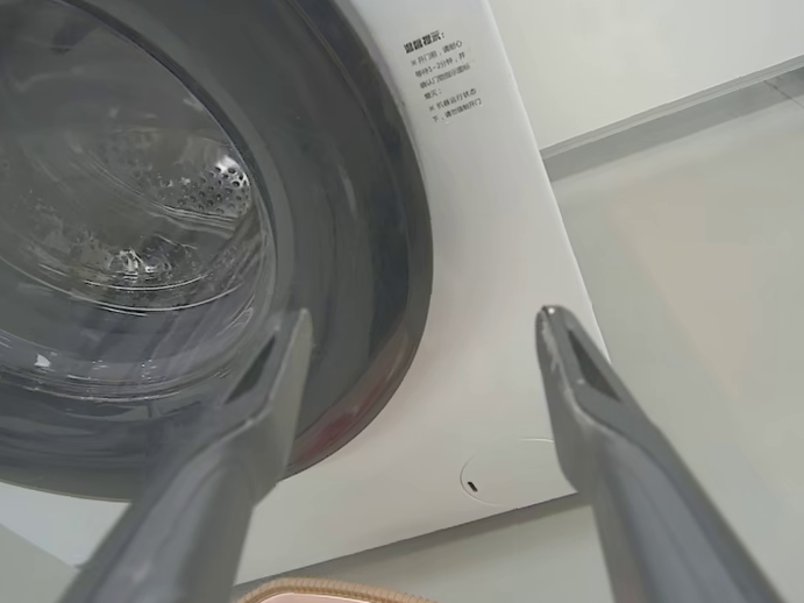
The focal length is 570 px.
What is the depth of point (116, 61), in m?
0.322
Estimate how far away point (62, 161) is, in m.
0.377
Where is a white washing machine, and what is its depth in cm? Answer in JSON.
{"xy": [114, 116], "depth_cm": 35.5}
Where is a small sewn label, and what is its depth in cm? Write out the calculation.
Location: (440, 64)
Edge pixels: (428, 34), (461, 113)
Apparent span = √((461 - 428)² + (113 - 34)²) = 86 px
True span ≈ 4.5 cm
Depth = focal length × true span / apparent span = 570 × 4.5 / 86 = 29.8 cm
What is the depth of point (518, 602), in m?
0.535
